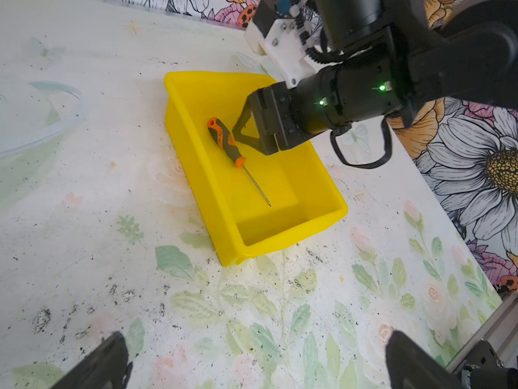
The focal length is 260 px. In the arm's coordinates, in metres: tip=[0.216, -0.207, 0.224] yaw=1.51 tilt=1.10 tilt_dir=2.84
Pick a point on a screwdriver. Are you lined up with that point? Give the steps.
Screwdriver: at (217, 129)
Where the gripper would land if lowered vertically: (166, 374)
Gap right in the picture ≈ 0.019 m
Gap up in the picture ≈ 0.297 m
Picture right, in the arm's axes = (cos(yaw), sin(yaw)) = (cos(1.51), sin(1.51)) = (0.061, 0.998)
Picture up, in the arm's axes = (-sin(yaw), cos(yaw)) = (-0.998, 0.061)
Move = gap right × picture right + gap up × picture up = 0.019 × (0.061, 0.998) + 0.297 × (-0.998, 0.061) = (-0.295, 0.037) m
Target = tip + move = (0.216, -0.207) + (-0.295, 0.037) = (-0.079, -0.170) m
Length of the move = √((-0.295)² + 0.037²) = 0.297 m
Lined up (within 0.02 m)? 0.297 ≥ 0.02, so no
